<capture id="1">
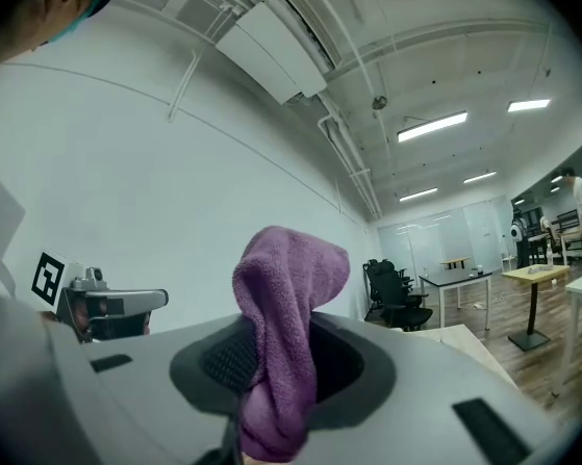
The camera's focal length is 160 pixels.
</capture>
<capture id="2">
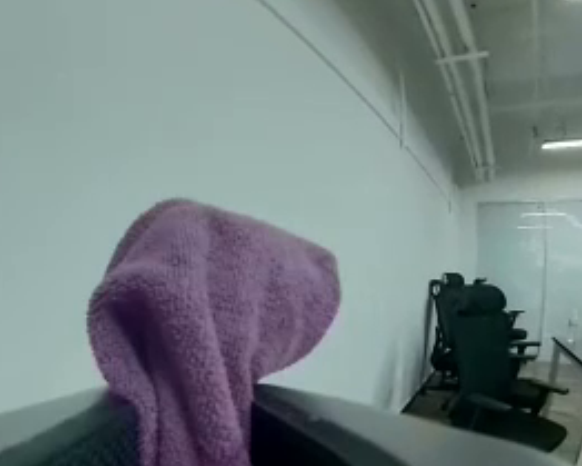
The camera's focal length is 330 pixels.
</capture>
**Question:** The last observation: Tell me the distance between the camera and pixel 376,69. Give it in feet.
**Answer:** 7.1

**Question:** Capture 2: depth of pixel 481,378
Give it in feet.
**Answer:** 6.0

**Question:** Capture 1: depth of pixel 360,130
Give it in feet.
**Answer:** 8.8

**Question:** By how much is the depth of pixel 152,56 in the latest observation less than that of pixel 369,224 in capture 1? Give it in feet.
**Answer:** 15.8

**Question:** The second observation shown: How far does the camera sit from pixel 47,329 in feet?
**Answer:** 1.6

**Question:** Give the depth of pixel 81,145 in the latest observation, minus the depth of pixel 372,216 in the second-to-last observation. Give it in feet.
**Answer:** -16.4

